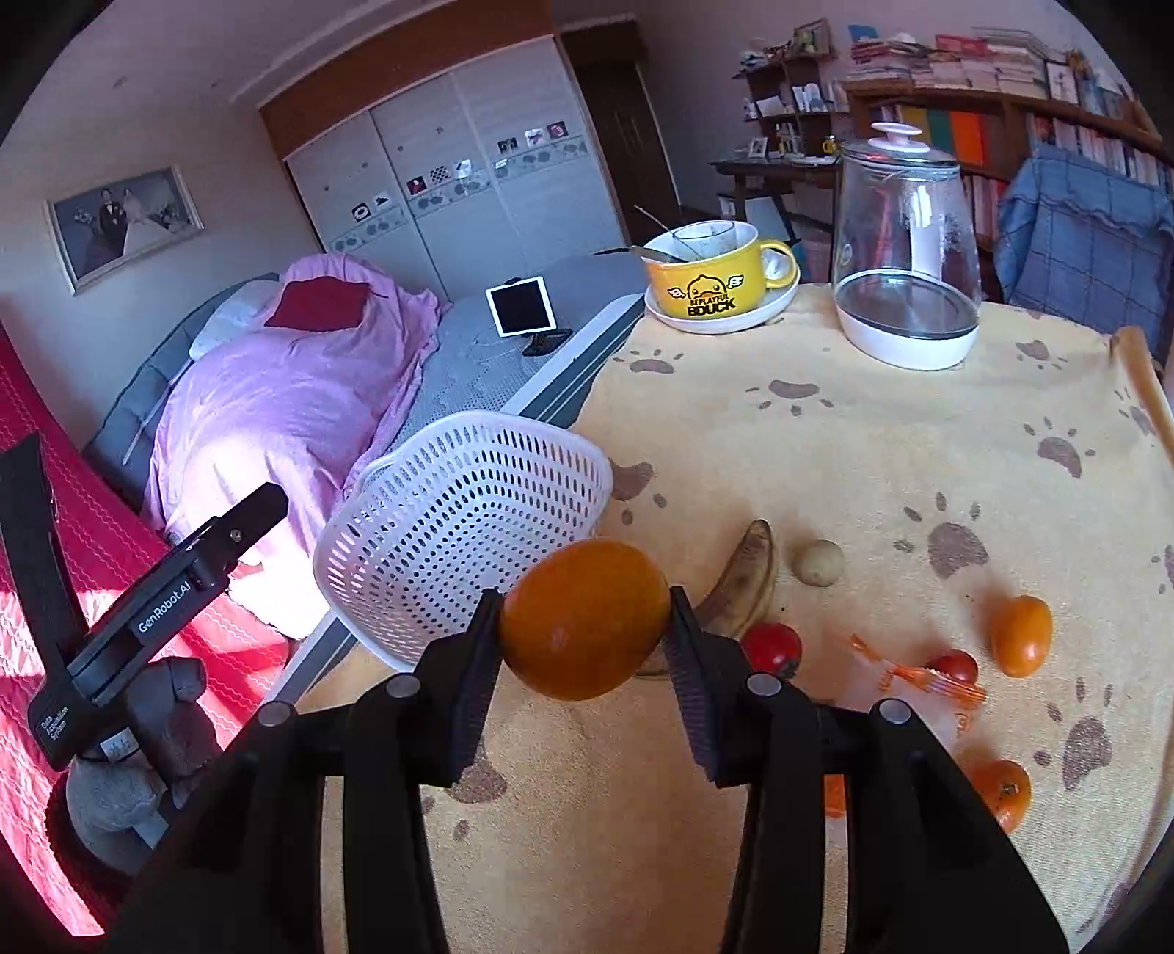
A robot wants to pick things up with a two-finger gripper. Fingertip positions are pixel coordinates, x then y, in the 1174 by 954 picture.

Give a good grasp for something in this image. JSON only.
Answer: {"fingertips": [[771, 572], [863, 566]]}

